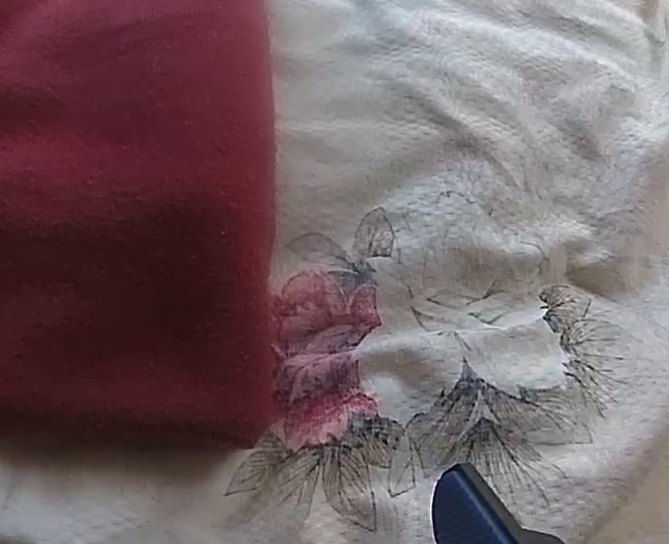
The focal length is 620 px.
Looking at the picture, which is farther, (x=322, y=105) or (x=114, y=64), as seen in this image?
(x=322, y=105)

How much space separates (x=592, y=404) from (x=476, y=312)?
2.95 inches

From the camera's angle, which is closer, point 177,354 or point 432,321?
point 177,354

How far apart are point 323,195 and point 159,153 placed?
8.9 centimetres

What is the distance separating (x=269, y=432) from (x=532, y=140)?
0.236m

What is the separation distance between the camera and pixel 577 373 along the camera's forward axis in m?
0.287

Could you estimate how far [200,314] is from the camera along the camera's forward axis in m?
0.239

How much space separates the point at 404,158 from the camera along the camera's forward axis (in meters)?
0.330

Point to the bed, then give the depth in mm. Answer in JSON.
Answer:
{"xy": [538, 93], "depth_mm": 379}

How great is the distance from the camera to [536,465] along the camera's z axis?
0.868 feet

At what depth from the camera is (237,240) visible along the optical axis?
24.9 cm

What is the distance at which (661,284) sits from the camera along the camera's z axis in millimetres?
327

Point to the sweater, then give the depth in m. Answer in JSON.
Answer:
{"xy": [36, 194], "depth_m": 0.235}

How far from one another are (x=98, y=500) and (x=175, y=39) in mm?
214

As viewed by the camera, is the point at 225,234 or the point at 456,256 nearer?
the point at 225,234

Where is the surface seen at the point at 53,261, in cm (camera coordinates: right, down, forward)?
(-11.2, -0.5, 23.0)

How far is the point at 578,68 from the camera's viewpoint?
1.312 ft

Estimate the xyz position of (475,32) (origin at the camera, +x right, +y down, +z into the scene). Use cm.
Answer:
(10.3, -16.1, 39.6)

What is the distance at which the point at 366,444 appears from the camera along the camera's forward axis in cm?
25.7
